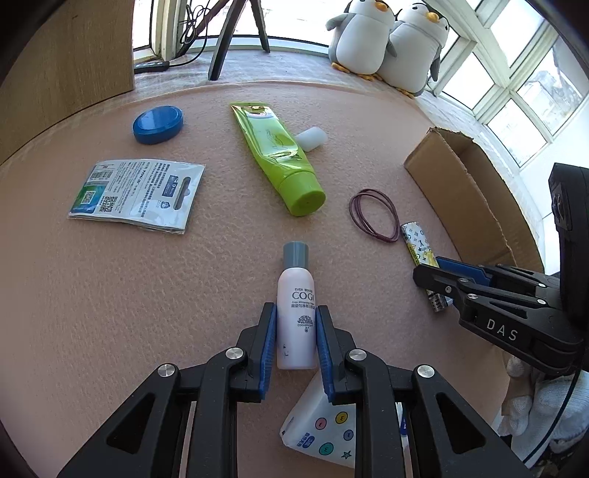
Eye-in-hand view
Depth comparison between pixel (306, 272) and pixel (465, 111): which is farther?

Pixel (465, 111).

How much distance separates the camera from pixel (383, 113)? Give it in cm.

Approx. 30.0 cm.

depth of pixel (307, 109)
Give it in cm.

Approx. 23.3 cm.

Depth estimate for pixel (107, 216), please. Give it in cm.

Approx. 11.3 cm.

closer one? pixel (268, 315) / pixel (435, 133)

Pixel (268, 315).

